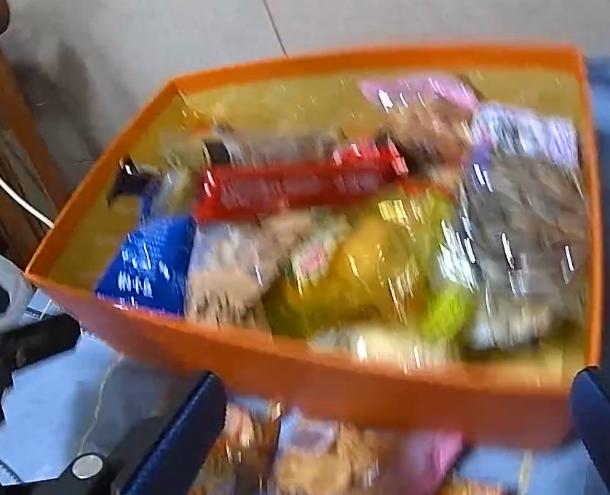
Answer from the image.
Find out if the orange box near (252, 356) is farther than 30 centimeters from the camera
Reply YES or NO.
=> NO
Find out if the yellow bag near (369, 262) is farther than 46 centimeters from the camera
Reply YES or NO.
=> NO
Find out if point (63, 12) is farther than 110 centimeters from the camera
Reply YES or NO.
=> NO
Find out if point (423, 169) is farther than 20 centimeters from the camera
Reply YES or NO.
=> YES
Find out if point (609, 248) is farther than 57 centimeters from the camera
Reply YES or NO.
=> NO
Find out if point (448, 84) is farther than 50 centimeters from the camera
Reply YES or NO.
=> NO
